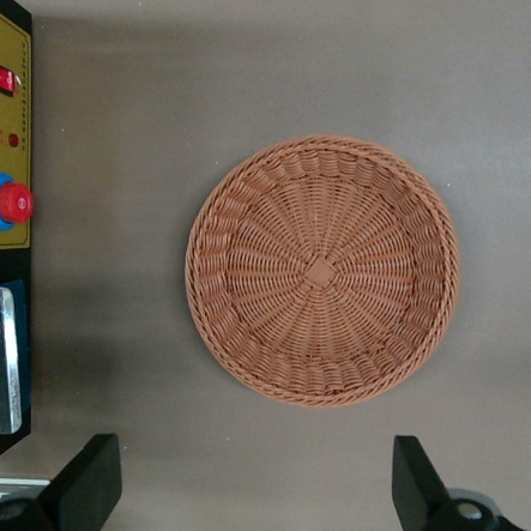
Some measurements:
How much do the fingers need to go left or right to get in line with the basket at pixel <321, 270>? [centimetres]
right: 4.6 centimetres

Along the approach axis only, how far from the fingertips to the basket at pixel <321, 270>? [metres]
roughly 0.379 metres

